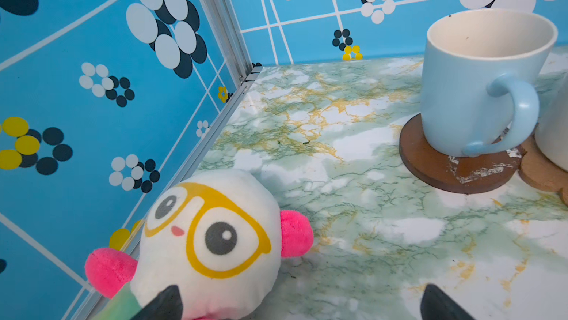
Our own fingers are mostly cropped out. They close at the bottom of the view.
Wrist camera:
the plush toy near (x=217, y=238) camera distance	6.7 inches.
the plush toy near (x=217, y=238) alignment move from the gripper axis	2.1 inches left, 1.4 inches down.
